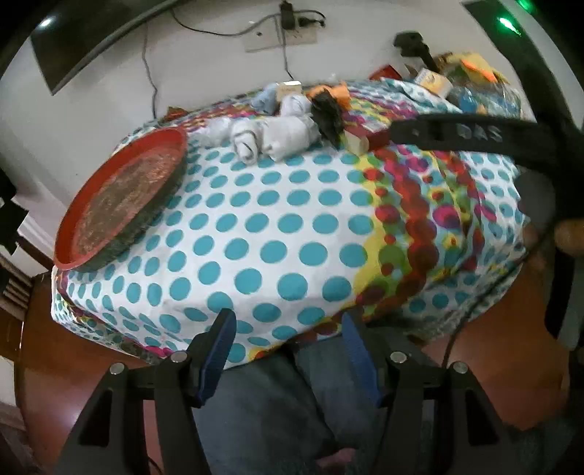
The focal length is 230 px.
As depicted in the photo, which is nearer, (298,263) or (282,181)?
(298,263)

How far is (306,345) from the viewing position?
0.868 ft

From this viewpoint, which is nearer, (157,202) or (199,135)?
(157,202)

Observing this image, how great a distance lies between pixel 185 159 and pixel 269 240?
20.1 centimetres

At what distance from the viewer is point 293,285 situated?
0.597ft

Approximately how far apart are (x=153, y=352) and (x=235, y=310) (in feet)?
0.671

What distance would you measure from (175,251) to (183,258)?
1.8cm

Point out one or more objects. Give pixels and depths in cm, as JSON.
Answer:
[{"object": "round red tray", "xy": [119, 197], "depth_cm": 31.2}, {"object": "dark red box", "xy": [368, 136], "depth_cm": 23.4}]

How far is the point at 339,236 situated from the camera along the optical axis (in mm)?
198

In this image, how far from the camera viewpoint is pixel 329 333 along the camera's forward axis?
0.752 ft

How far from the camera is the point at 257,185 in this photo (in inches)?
9.93

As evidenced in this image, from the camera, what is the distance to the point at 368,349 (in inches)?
3.07

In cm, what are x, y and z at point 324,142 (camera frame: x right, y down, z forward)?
(5.0, -15.1, 28.0)

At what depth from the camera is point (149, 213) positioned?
0.235m

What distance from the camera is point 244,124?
0.257 meters

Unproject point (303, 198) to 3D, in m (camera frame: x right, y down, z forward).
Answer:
(0.016, -0.055, 0.228)

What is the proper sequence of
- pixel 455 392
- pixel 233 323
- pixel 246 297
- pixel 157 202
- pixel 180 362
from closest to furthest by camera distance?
pixel 455 392, pixel 180 362, pixel 233 323, pixel 246 297, pixel 157 202

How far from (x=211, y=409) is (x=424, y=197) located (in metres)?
0.337
